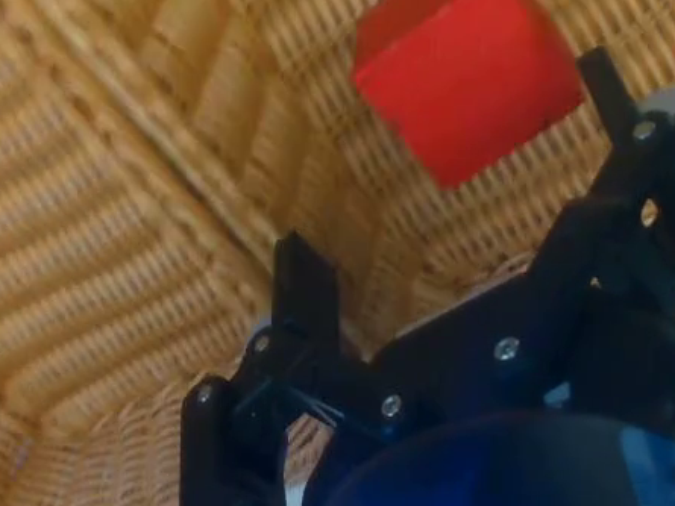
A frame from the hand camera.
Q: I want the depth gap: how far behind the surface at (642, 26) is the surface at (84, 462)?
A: 0.120 m
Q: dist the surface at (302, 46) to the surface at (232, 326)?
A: 0.133 m
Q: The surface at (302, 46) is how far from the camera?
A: 0.323 m
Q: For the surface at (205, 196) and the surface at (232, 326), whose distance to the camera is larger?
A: the surface at (232, 326)
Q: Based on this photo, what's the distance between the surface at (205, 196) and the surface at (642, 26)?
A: 0.156 m
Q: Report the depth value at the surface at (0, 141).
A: 0.356 m
